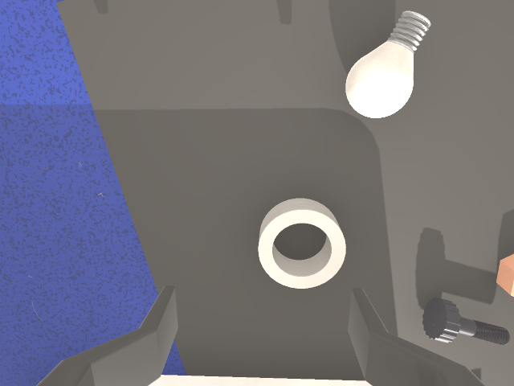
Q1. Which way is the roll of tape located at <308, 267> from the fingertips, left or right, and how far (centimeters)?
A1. Right 3cm

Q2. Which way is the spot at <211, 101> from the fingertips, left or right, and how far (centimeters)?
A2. Left 3cm

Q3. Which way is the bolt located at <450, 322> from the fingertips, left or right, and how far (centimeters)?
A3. Right 10cm

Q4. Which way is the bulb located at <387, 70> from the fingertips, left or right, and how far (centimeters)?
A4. Right 5cm

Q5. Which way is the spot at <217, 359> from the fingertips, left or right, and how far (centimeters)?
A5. Left 3cm

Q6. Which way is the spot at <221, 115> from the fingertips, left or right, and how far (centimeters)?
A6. Left 2cm

